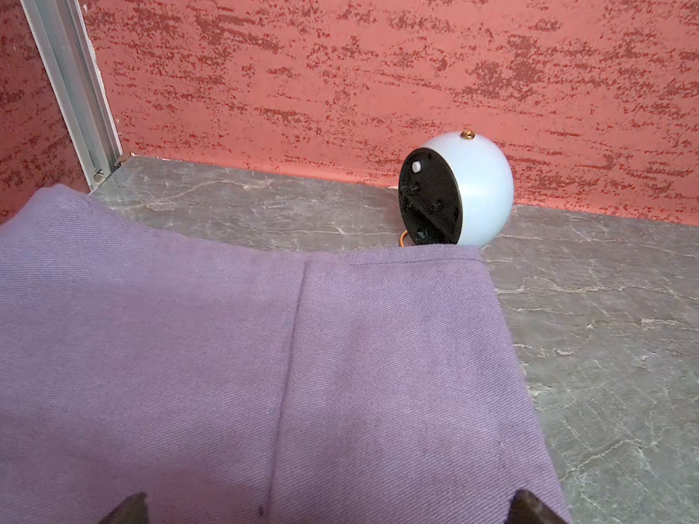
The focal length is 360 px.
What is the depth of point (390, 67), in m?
0.363
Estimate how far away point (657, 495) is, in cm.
19.8
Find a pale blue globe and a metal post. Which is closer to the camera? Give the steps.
Pale blue globe: pixel (480, 176), depth ≈ 24.9 cm
Metal post: pixel (68, 81), depth ≈ 36.4 cm
Comparison: 24.9 < 36.4
Answer: pale blue globe
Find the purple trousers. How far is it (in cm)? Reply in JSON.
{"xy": [151, 377], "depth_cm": 20.2}
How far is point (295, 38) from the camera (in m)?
0.353
